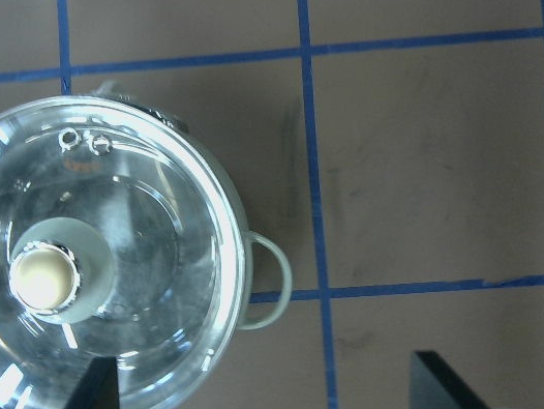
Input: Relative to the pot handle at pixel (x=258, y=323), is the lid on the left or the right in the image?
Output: Left
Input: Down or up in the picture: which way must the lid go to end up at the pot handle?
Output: Down
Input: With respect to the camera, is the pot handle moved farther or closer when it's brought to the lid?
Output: Closer
